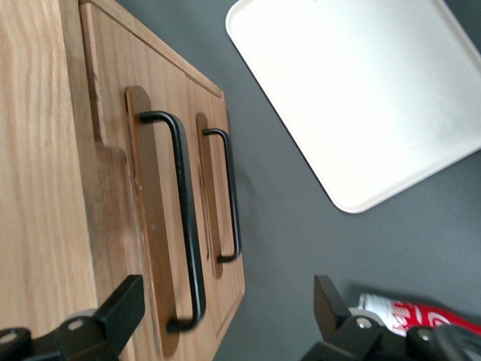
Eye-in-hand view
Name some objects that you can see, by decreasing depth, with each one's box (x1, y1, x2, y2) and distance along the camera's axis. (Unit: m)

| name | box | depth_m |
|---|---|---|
| white tray | [226, 0, 481, 213] | 0.421 |
| red soda can | [358, 293, 481, 336] | 0.407 |
| wooden cabinet | [0, 0, 244, 360] | 0.168 |

